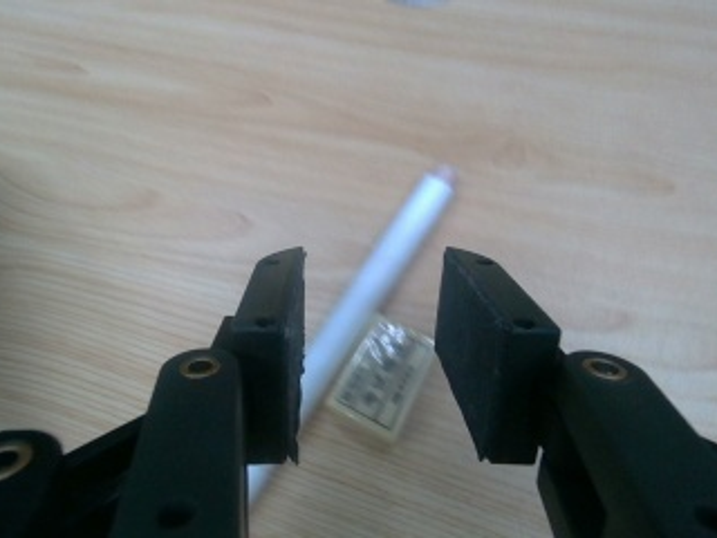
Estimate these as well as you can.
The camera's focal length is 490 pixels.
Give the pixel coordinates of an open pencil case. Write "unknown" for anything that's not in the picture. unknown
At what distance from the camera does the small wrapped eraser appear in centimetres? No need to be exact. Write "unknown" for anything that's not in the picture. 14 centimetres
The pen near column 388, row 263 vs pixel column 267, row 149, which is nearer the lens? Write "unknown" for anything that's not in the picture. the pen near column 388, row 263
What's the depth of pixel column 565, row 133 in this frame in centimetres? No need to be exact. 20 centimetres
